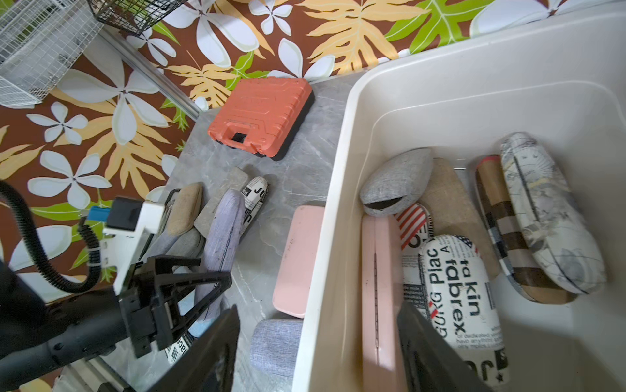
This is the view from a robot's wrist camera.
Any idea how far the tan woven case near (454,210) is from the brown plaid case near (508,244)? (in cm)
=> 6 centimetres
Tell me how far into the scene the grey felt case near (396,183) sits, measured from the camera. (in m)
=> 0.20 metres
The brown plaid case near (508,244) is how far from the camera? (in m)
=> 0.23 metres
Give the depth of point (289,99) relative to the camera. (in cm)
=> 50 centimetres
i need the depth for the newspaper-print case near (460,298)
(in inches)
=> 8 inches
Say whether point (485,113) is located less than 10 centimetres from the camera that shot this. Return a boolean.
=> False
